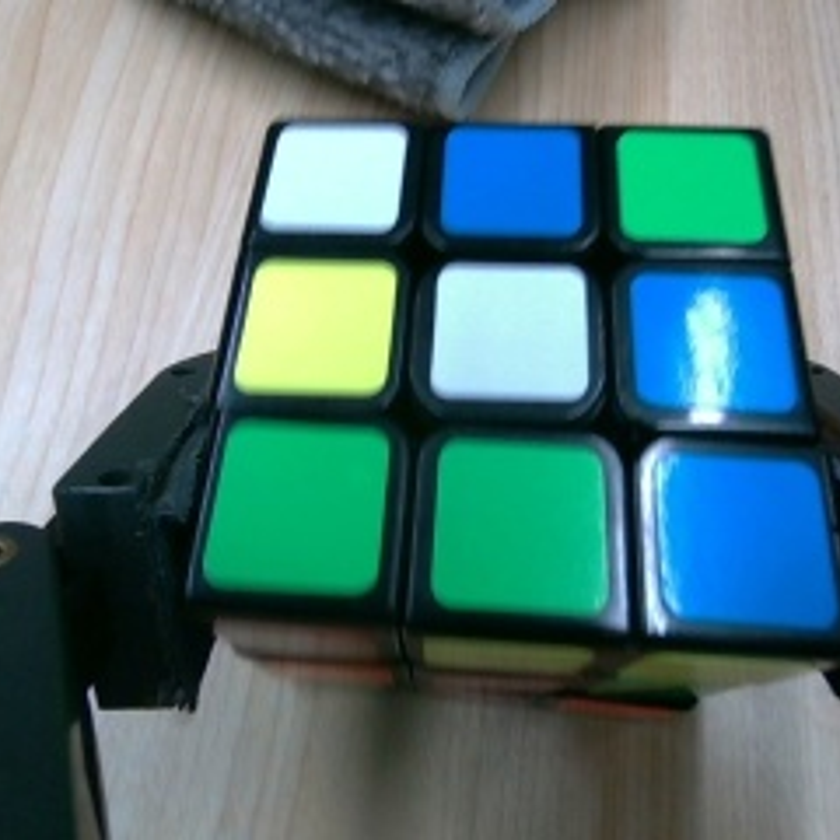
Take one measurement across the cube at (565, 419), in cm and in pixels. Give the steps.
Actual size ≈ 5.6 cm
Edge pixels: (210, 413), (812, 424)
Size in pixels = √((812 - 210)² + (424 - 413)²) = 602 px
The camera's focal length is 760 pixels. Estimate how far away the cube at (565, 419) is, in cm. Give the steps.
Depth = focal length × actual size / size in pixels = 760 × 5.6 / 602 = 7.1 cm
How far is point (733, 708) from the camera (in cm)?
11.0
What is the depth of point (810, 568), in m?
0.063
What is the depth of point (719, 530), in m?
0.065
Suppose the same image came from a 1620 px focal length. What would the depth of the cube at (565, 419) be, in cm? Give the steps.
Depth = focal length × actual size / size in pixels = 1620 × 5.6 / 602 = 15.1 cm
